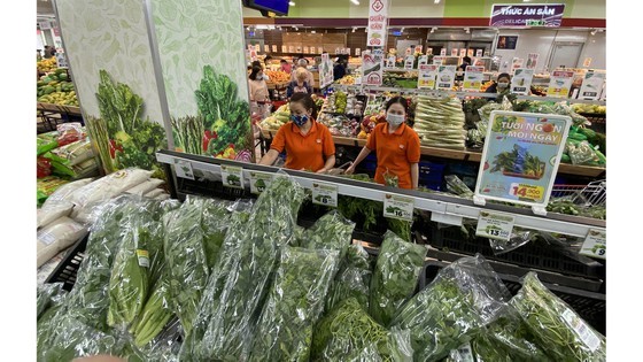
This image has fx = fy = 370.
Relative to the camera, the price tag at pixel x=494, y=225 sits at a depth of 1104 millimeters.
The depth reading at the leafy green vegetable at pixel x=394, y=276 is 1039 millimeters.
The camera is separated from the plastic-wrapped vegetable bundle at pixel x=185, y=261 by 1071 millimeters.
